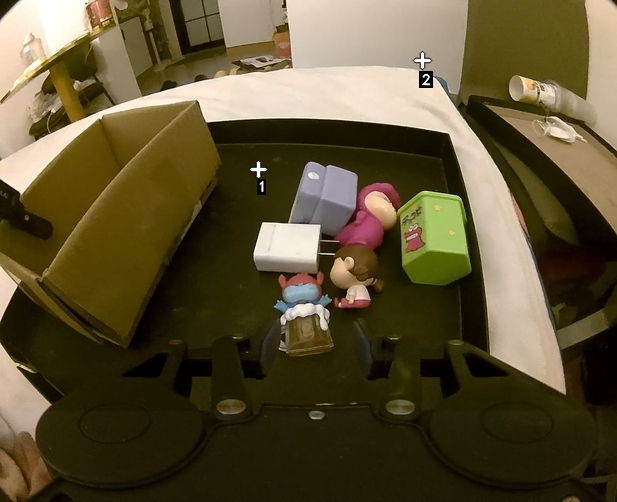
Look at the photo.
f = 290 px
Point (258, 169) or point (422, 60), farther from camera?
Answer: point (422, 60)
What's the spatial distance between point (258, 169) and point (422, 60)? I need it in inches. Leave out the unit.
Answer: 54.1
